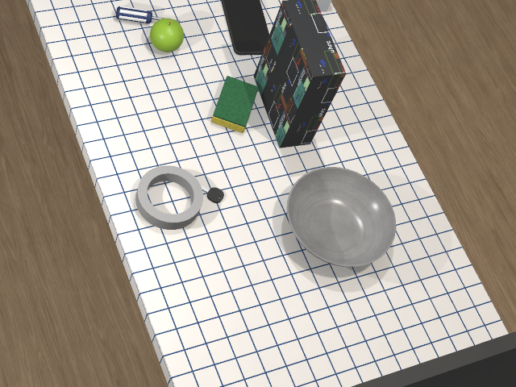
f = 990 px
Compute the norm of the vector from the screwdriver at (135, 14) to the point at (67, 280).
Just about 0.72 m.
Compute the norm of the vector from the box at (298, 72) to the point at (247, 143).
Just about 0.18 m.
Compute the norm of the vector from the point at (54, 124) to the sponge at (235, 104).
Just about 0.85 m.
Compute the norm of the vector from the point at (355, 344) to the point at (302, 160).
Just about 0.34 m.
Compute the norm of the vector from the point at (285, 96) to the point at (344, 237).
Just about 0.26 m.
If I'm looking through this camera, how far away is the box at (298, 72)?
The camera is 1.59 m from the box at (298, 72).
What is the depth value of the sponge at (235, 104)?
That's 1.71 m.
